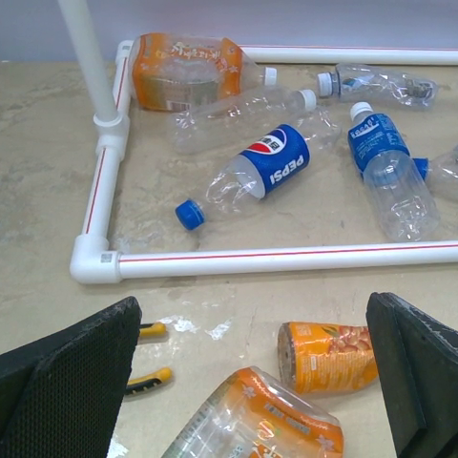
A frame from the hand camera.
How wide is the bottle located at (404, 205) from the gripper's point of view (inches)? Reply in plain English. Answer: I'd put it at 2.4 inches.
